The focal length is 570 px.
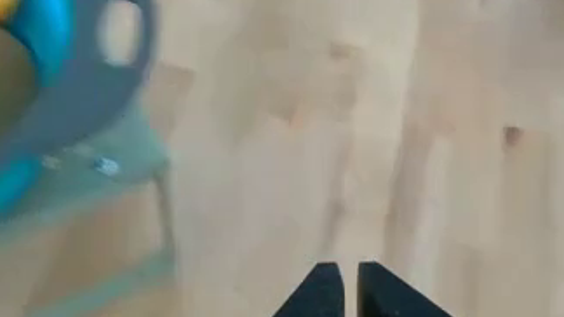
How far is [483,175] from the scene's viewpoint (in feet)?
1.576

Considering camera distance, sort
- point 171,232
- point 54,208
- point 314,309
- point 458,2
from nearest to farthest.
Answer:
1. point 314,309
2. point 54,208
3. point 171,232
4. point 458,2

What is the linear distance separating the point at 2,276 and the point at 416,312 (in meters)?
0.375

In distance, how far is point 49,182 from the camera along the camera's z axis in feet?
0.857

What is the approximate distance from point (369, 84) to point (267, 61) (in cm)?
9.5

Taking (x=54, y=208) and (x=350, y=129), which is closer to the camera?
(x=54, y=208)

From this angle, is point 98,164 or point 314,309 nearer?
point 314,309

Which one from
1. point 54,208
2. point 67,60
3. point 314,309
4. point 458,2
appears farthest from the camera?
point 458,2

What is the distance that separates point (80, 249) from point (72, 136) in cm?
24.1

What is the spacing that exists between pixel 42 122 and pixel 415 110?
37.9 centimetres

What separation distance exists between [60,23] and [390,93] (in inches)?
13.16

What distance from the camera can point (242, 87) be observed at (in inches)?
19.43

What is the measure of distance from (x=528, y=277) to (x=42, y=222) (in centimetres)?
35.9

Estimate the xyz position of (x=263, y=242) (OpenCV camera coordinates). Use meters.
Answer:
(-0.014, 0.064, 0.423)

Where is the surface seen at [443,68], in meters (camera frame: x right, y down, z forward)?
(0.153, -0.085, 0.537)

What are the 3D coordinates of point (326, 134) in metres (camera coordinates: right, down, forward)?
(0.038, -0.020, 0.480)

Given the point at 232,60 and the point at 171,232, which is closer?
the point at 171,232

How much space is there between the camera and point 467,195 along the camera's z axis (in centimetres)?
46.8

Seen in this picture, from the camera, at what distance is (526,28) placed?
1.906ft

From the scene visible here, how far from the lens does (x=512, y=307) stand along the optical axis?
42.2 centimetres

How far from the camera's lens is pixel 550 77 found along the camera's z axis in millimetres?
551

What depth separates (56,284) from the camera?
0.387m

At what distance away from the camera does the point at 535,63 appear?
558mm
